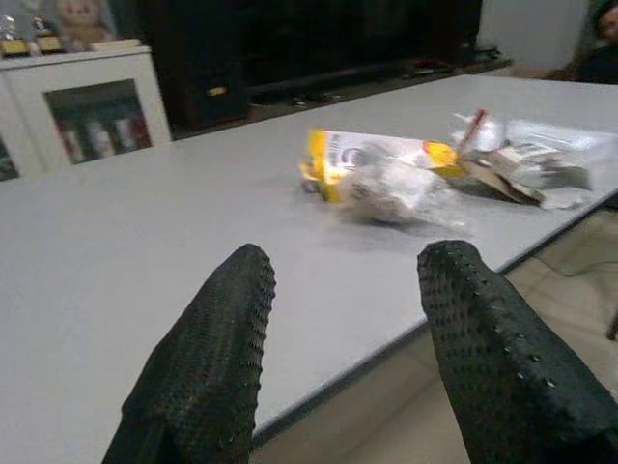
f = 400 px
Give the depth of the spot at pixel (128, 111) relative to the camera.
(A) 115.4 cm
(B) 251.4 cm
A
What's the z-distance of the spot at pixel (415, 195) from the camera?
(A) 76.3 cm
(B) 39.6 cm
B
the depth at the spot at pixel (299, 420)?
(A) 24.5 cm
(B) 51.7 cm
A
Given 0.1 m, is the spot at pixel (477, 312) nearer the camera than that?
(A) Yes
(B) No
A
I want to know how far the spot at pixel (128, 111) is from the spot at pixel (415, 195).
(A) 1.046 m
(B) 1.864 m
A
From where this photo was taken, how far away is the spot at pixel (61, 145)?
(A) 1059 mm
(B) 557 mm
A
